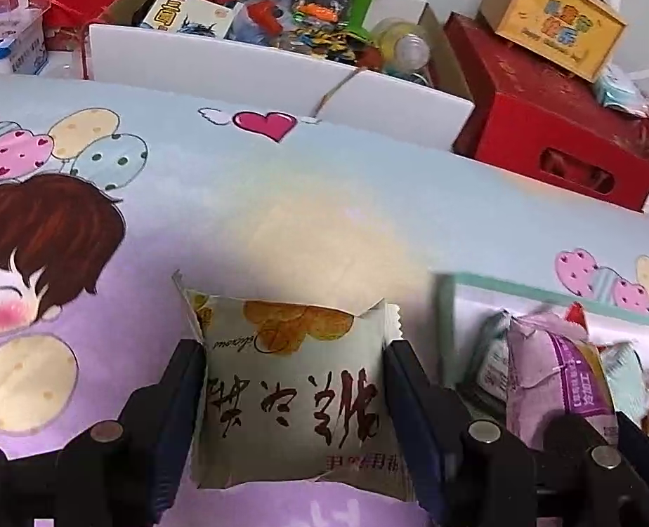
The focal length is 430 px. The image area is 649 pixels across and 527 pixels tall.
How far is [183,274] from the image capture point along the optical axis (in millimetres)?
265

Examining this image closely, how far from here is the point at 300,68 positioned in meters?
0.386

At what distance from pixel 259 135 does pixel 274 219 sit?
3.57 inches

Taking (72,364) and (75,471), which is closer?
(75,471)

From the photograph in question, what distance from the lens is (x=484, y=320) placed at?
0.307 metres

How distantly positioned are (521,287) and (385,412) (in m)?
0.231

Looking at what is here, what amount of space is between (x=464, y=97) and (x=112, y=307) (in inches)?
16.02

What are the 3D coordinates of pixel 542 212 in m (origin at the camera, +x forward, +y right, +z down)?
(0.411, 0.230, -0.050)

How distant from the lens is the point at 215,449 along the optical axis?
0.345 ft

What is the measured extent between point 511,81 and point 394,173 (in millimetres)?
254

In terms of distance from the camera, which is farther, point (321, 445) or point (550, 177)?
point (550, 177)

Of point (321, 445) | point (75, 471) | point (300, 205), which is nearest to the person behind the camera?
point (75, 471)

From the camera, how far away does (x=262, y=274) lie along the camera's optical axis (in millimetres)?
282

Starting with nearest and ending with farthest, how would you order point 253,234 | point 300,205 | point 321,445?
point 321,445 → point 253,234 → point 300,205

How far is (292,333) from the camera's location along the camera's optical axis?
122 millimetres

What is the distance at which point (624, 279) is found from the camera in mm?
386

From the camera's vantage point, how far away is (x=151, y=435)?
0.250 ft

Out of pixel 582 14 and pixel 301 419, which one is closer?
pixel 301 419

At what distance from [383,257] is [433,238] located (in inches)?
2.11

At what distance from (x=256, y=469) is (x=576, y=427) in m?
0.107

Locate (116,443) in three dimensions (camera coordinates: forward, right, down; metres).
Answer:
(0.071, -0.039, 0.035)

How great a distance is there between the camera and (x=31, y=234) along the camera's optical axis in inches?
9.66

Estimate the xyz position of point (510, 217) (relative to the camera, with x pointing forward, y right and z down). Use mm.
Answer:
(391, 181, -43)
